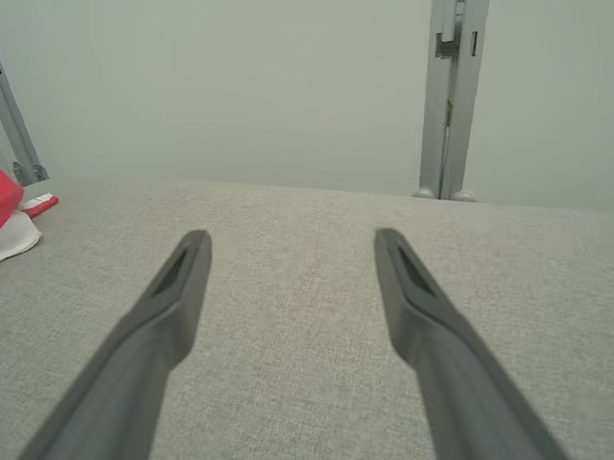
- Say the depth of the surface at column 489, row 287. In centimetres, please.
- The camera is 31.6 centimetres from the surface at column 489, row 287.
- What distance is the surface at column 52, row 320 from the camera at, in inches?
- Estimated at 12.3 inches.
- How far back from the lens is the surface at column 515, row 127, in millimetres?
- Roughly 650 millimetres.
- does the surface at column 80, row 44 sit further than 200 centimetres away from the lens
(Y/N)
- N
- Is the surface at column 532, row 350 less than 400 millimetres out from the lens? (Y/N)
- Y
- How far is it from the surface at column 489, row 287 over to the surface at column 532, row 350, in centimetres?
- Around 6.0 centimetres.
